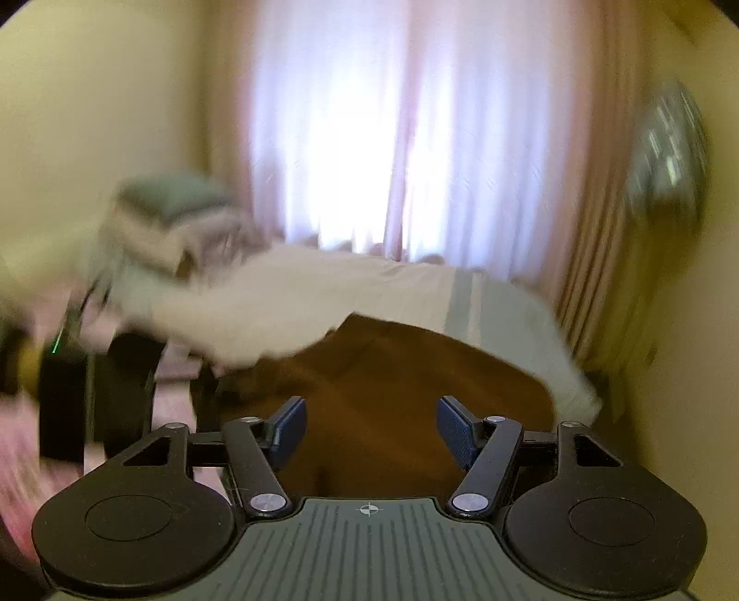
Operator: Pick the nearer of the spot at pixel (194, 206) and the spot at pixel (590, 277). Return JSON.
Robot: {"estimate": "spot at pixel (194, 206)"}
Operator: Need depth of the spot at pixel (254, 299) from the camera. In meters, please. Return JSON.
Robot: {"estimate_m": 1.083}
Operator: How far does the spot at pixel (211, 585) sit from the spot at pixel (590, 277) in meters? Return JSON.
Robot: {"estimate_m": 2.028}
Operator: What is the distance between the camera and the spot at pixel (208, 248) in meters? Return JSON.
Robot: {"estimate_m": 1.189}
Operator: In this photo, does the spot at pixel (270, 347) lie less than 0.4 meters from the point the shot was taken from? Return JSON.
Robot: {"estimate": false}
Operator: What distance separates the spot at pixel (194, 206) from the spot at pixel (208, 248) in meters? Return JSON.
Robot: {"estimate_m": 0.208}
